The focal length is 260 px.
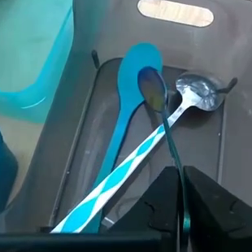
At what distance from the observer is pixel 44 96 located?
0.187 m

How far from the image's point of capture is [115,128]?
0.225 m

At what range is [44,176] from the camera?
0.687ft

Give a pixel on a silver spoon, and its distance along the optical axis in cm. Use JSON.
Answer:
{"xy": [197, 93], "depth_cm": 20.9}

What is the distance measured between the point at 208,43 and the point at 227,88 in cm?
4.5

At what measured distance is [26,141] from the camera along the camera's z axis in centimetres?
22.4

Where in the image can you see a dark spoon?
(152, 89)

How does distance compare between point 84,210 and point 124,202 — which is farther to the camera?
point 124,202

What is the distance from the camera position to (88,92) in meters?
0.237

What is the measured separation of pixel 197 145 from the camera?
22.0 centimetres

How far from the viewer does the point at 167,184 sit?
0.085m

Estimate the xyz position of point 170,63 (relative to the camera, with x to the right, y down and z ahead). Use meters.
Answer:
(0.041, -0.056, 0.237)

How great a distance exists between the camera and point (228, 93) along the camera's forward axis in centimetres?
23.0

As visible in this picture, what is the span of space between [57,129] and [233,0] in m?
0.165

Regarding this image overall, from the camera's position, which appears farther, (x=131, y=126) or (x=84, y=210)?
(x=131, y=126)

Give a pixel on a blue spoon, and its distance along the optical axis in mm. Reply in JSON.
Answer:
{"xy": [131, 82], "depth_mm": 226}

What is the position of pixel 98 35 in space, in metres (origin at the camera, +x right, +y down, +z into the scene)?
(-0.022, -0.072, 0.215)

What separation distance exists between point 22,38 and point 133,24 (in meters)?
0.120

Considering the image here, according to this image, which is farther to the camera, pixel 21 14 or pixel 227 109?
pixel 21 14

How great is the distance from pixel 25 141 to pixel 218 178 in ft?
0.524
